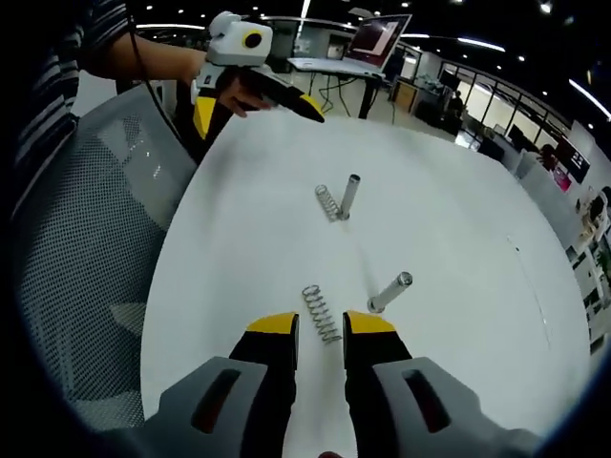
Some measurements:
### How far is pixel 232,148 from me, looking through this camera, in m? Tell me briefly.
Measured from the camera, pixel 232,148 is 0.334 m away.

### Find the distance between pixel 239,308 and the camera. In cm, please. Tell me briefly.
The camera is separated from pixel 239,308 by 15.4 cm.

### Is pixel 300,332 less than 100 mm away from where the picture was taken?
no

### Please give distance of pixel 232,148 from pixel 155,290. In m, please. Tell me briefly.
The actual distance between pixel 232,148 and pixel 155,290 is close to 0.280 m.

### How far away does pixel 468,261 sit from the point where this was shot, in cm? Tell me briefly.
The estimated depth of pixel 468,261 from the camera is 21.8 cm.

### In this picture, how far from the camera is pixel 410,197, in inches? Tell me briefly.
Pixel 410,197 has a depth from the camera of 11.6 in.

